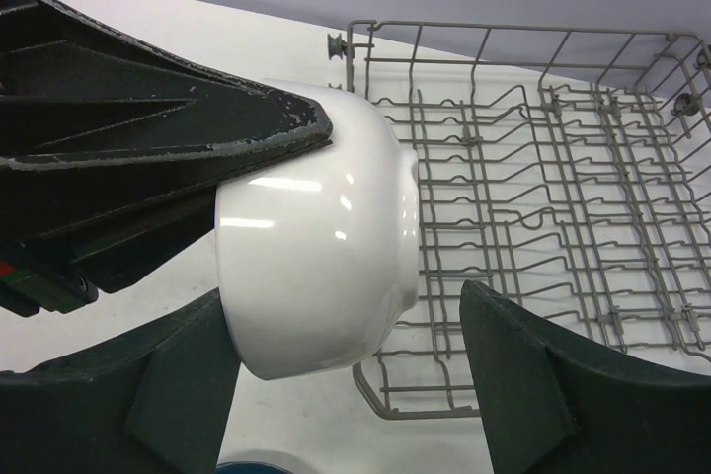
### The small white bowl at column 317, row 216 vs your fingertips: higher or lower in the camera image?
higher

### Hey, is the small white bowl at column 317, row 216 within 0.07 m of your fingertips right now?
yes

